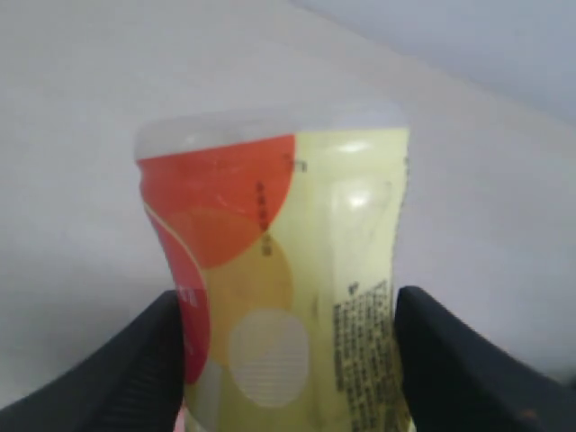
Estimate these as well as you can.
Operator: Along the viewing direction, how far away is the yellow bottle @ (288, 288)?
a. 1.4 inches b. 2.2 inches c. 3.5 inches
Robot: c
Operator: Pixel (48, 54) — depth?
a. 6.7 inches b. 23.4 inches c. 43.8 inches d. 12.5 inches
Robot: d
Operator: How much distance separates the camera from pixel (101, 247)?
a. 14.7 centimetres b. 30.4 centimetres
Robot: b
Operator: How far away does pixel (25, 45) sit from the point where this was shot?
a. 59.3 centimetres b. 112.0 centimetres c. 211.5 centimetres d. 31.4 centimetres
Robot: d
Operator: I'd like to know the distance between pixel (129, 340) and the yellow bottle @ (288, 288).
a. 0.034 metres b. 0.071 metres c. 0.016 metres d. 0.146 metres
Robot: a
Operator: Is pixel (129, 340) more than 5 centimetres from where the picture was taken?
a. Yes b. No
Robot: a
